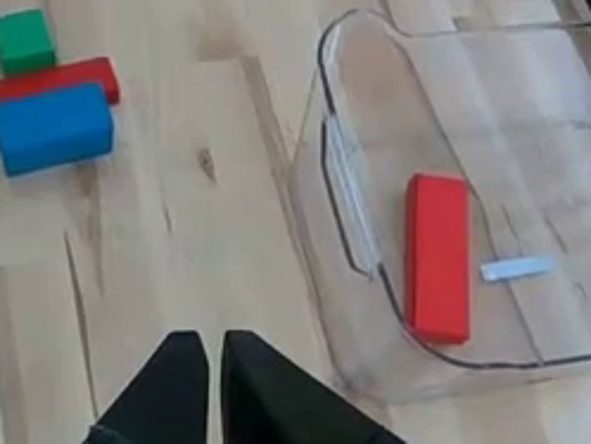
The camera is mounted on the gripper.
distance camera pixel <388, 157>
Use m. 0.459 m
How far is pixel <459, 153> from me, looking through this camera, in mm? 471 mm
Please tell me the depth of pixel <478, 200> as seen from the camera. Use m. 0.460 m
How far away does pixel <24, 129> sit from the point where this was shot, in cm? 38.1 cm
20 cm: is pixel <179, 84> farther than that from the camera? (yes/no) yes
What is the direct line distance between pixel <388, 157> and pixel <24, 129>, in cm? 20.5 cm
